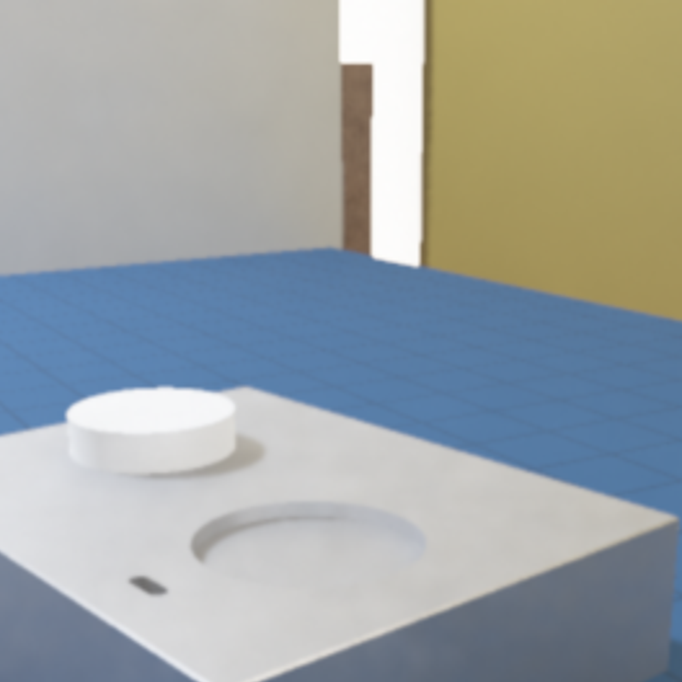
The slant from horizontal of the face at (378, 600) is 0 deg.
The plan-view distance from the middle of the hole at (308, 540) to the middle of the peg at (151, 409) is 0.08 m.
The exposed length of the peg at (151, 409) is 0.01 m.
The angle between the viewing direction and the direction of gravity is 78 deg.
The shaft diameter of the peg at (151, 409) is 0.05 m.
